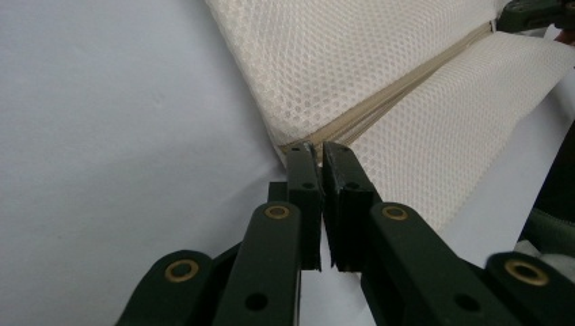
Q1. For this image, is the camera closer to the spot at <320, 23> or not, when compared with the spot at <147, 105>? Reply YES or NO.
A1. NO.

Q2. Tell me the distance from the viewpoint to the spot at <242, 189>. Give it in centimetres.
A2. 11.9

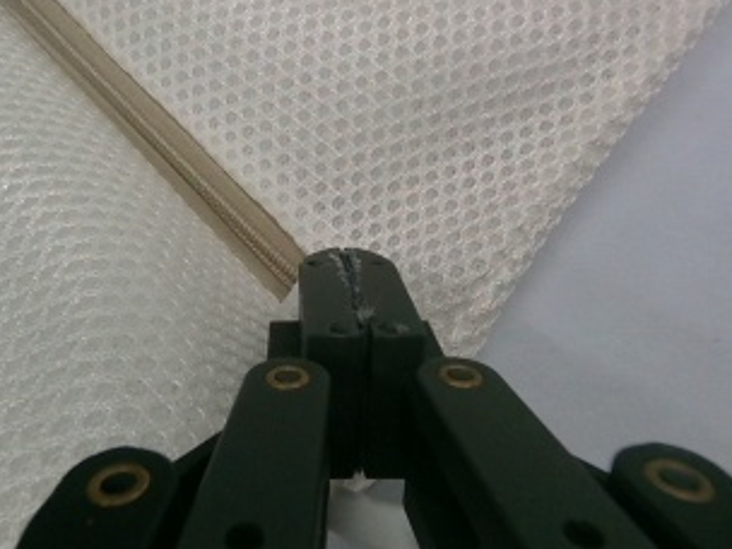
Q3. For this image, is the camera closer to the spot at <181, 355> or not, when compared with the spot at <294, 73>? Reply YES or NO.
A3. YES.

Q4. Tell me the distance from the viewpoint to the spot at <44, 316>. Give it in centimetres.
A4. 9.1

